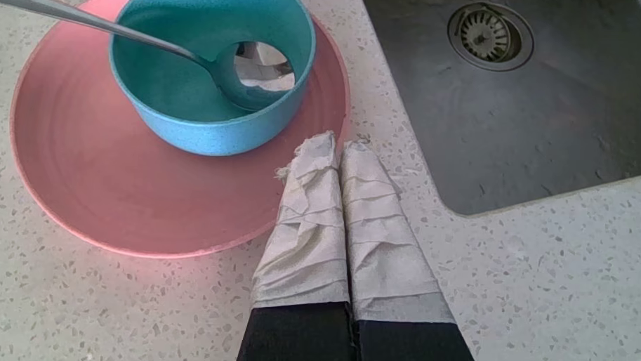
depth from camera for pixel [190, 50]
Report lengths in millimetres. 289 mm
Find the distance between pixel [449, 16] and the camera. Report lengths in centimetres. 66 cm
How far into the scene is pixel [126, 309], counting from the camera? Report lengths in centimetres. 24 cm
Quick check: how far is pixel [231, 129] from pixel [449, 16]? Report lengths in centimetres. 53 cm
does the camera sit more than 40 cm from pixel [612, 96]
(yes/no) yes
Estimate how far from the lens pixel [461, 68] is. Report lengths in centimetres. 62 cm
